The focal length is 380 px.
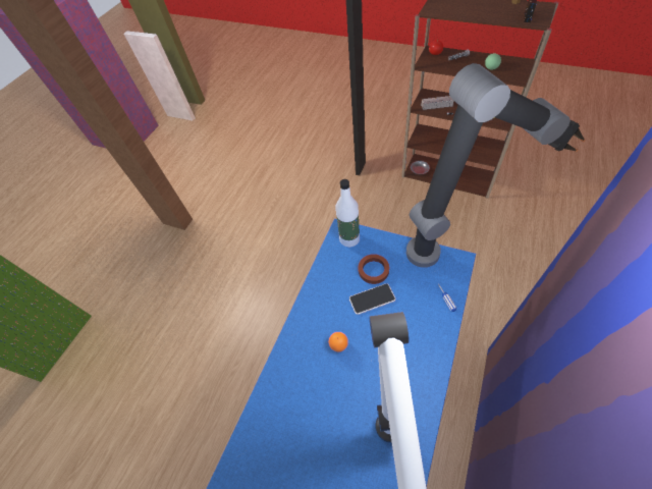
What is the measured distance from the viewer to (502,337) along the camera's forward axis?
5.403 feet

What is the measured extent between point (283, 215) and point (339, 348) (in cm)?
154.5

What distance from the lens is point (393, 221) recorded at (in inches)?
95.76

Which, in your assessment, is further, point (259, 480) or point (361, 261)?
point (361, 261)

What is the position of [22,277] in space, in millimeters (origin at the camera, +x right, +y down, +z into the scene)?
(-1471, 161, 1828)

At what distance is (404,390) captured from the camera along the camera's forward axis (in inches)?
25.67

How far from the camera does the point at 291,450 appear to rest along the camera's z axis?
103.2 centimetres

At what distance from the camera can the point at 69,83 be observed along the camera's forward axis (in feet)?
5.61

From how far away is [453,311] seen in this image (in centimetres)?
120.2

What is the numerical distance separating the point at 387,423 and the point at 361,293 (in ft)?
1.52

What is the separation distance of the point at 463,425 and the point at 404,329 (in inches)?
52.99

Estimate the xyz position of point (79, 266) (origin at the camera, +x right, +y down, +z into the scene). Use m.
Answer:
(-1.628, 0.145, 2.492)

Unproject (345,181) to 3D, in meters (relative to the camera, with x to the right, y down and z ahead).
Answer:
(0.062, -0.194, 1.168)

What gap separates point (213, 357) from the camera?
2043mm

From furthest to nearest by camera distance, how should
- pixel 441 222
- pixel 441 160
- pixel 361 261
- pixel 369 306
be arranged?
pixel 361 261, pixel 369 306, pixel 441 222, pixel 441 160

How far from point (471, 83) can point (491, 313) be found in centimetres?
151.6

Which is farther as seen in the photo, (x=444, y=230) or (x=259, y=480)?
(x=444, y=230)

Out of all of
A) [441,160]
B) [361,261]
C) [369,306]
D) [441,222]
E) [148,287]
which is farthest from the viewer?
[148,287]

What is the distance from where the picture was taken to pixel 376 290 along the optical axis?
127.0cm

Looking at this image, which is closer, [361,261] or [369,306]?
[369,306]

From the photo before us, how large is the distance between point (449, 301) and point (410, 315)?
5.31 inches

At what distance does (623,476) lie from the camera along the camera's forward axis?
57.0 cm

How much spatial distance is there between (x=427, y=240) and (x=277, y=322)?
1173 millimetres
